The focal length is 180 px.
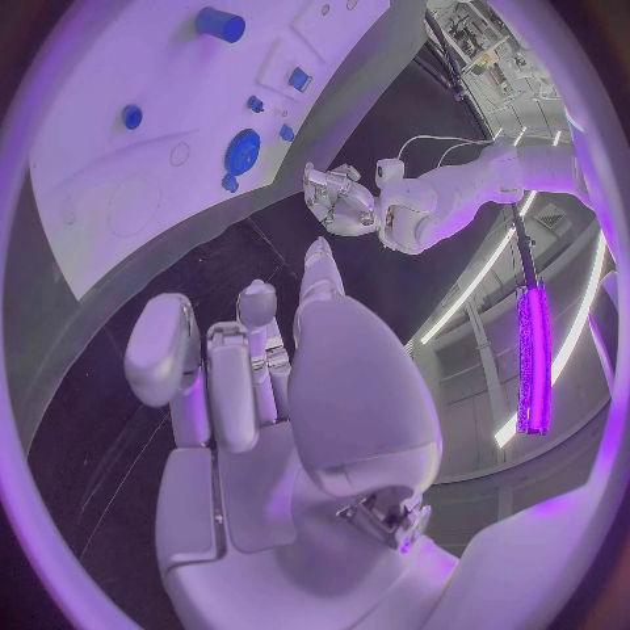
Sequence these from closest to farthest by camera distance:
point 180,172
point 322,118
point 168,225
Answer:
point 180,172 → point 168,225 → point 322,118

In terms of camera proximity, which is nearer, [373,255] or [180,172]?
[180,172]

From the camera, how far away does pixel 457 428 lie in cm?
199.3

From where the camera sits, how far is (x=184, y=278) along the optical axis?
2.165 feet

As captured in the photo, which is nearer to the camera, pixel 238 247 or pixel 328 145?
pixel 328 145

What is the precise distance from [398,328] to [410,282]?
28.3 centimetres

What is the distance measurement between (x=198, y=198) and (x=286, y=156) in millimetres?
224

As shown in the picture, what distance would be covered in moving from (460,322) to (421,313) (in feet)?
6.119

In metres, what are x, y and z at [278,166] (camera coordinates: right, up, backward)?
(-0.066, 0.264, -0.335)

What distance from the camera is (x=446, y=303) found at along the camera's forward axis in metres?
2.134

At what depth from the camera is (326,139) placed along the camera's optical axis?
1.371 ft

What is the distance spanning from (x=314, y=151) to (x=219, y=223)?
32.3 cm

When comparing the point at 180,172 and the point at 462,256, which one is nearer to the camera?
the point at 180,172

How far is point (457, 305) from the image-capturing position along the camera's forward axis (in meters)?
1.833

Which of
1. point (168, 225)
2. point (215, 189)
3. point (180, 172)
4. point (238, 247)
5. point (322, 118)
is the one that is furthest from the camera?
point (238, 247)

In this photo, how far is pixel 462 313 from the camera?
2.152m

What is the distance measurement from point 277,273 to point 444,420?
122.61 inches

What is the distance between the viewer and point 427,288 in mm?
1060

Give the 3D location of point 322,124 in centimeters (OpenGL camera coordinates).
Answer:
(3.1, 36.3, -32.5)

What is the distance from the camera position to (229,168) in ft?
0.647

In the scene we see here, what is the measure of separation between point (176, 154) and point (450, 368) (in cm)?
331.7

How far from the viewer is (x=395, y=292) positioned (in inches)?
42.81

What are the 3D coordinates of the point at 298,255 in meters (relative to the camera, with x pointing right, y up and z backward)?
(-0.061, 0.284, -1.023)
